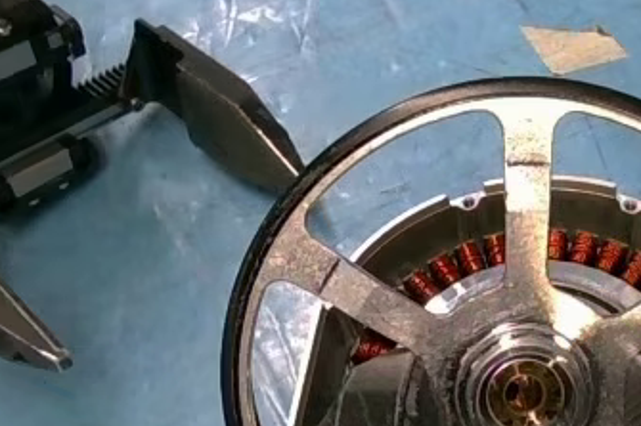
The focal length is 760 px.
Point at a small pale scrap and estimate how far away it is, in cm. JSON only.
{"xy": [567, 52], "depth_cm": 24.0}
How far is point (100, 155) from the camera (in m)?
0.241
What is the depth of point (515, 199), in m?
0.105
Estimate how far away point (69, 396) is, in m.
0.194
